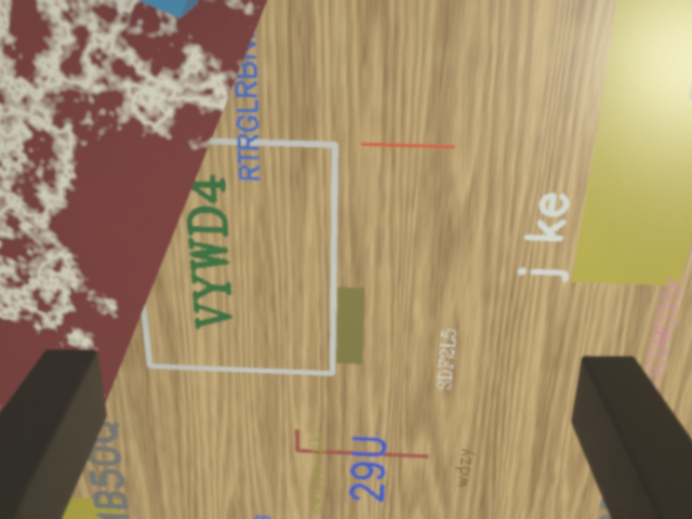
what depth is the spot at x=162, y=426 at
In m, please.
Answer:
0.464m.
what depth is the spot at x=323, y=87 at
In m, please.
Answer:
0.369m.
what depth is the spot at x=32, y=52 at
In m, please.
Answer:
0.365m.
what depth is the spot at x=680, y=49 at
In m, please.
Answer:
0.355m.
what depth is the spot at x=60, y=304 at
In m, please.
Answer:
0.426m.
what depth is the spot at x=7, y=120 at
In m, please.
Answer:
0.380m.
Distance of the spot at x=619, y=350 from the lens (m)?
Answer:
0.427m.
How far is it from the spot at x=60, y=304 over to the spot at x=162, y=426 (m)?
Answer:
0.094m.
